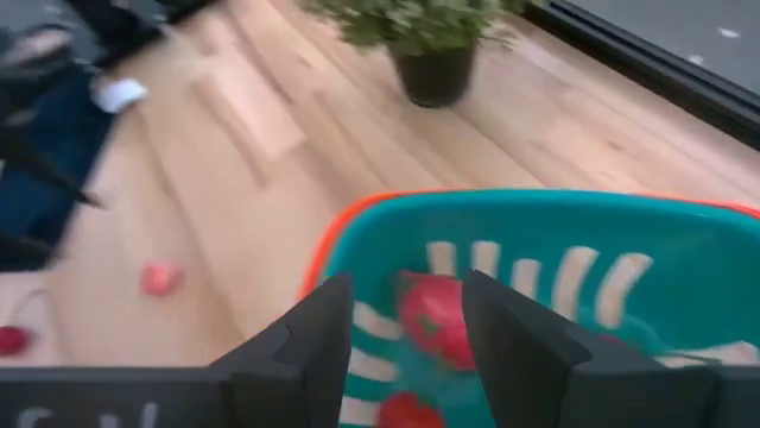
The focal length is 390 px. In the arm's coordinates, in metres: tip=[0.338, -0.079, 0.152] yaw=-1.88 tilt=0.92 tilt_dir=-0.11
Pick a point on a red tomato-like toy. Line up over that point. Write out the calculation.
Red tomato-like toy: at (431, 313)
Spot straight below the gripper: (450, 361)
Gap right in the image ≈ -0.008 m
Gap up in the image ≈ 0.024 m
Image right, in the arm's axes = (cos(yaw), sin(yaw)) = (cos(-1.88), sin(-1.88)) = (-0.304, -0.953)
Image up, in the arm's axes = (-sin(yaw), cos(yaw)) = (0.953, -0.304)
Move = gap right * image right + gap up * image up = -0.008 * (-0.304, -0.953) + 0.024 * (0.953, -0.304) = (0.025, 0.000) m
Target = tip + move = (0.338, -0.079) + (0.025, 0.000) = (0.363, -0.079) m
Distance to move = sqrt(0.025^2 + 0.000^2) = 0.025 m
Lined up already (within 0.02 m)? 0.025 >= 0.02, so no
